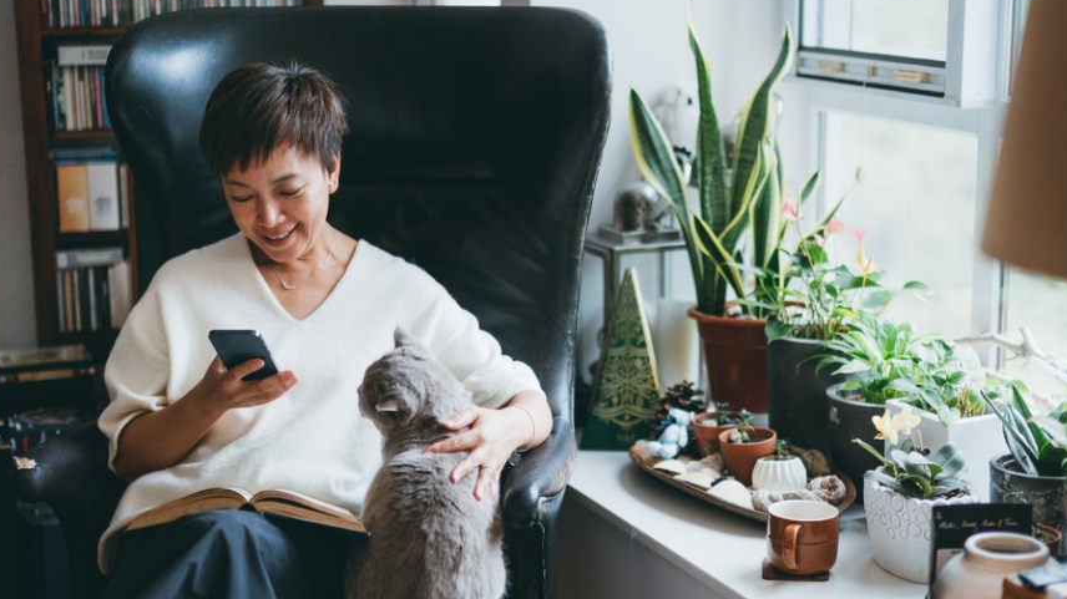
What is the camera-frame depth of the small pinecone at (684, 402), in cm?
255.5
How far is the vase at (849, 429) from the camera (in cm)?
226.4
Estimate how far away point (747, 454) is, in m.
2.352
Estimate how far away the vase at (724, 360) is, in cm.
259.0
